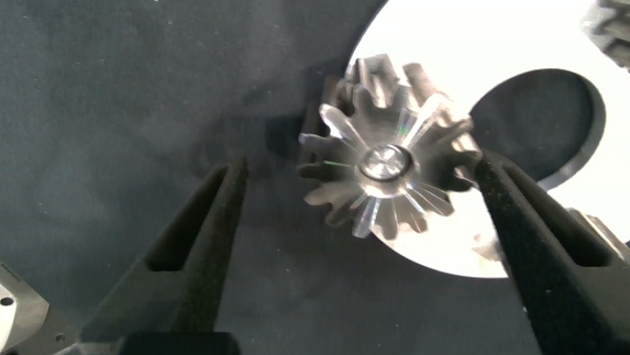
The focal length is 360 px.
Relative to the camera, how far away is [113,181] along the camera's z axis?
16.1 cm

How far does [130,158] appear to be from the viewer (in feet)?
0.507

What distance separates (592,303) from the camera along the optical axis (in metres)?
0.068

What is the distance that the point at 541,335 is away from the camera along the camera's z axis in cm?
8.5

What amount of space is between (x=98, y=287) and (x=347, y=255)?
0.138m

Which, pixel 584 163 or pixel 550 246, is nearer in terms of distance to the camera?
pixel 550 246

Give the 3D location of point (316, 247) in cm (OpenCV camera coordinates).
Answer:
(0.1, 3.4, 17.2)

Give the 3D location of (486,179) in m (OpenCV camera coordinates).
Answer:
(0.054, 0.001, 0.110)

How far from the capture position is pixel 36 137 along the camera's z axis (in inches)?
6.01

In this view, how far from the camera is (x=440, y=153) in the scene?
0.353 feet

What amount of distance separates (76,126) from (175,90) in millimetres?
48

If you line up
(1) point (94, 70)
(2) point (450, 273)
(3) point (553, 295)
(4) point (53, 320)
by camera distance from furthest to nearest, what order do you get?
(4) point (53, 320) > (2) point (450, 273) > (1) point (94, 70) > (3) point (553, 295)

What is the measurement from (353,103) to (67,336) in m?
0.354

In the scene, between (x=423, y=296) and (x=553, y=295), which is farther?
(x=423, y=296)

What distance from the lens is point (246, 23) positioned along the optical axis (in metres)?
0.123

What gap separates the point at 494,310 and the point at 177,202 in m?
0.170

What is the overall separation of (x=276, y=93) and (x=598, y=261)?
109 millimetres

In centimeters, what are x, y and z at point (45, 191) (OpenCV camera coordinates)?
(-12.3, 0.7, 16.7)

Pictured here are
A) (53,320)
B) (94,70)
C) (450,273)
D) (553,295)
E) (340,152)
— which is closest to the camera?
(553,295)

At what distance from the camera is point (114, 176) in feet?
0.524

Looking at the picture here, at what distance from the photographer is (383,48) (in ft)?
0.374

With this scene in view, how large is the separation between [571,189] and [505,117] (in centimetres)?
4.0
